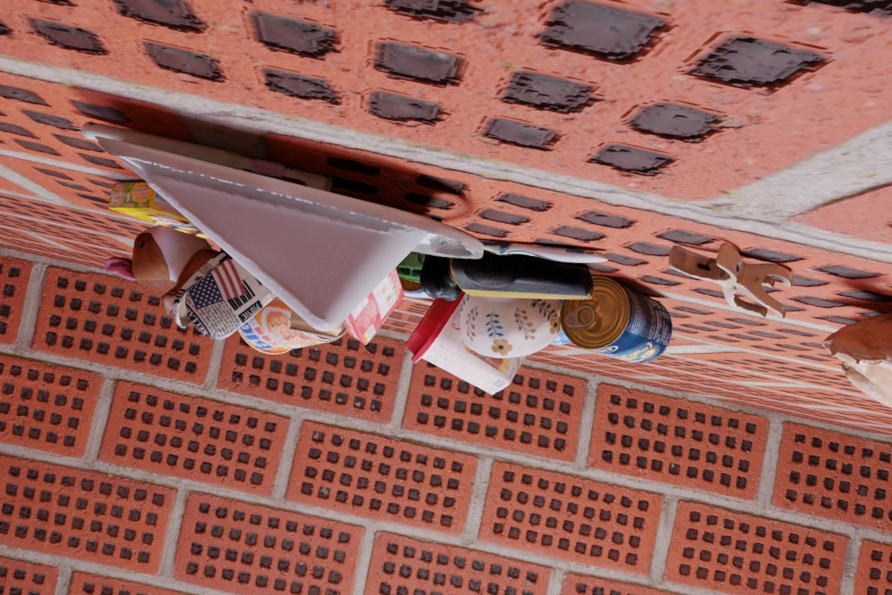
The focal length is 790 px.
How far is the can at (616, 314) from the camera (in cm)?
83.2
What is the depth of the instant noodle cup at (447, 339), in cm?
95.1
